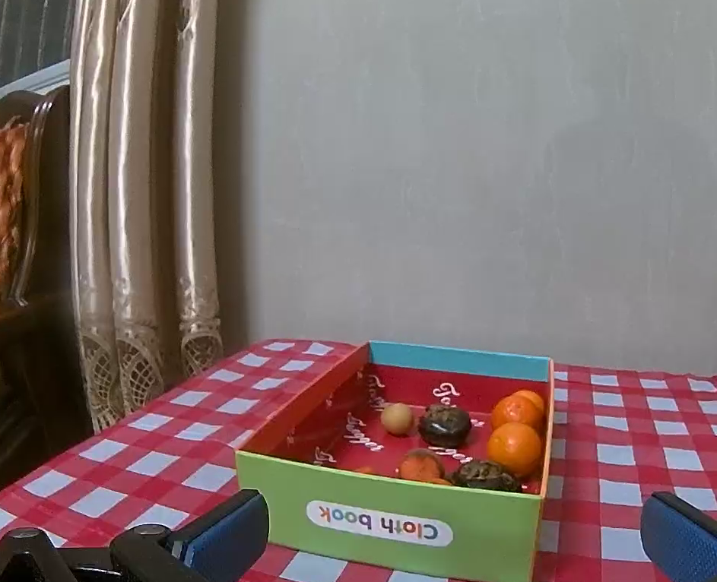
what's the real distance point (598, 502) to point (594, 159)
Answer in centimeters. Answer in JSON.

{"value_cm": 43.2}

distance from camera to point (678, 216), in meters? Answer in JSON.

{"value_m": 0.591}

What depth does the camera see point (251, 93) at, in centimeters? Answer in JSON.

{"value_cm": 76.8}

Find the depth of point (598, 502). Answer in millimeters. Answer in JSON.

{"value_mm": 331}

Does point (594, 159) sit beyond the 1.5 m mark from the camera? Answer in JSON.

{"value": false}

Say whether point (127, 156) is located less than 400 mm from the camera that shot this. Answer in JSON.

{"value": false}

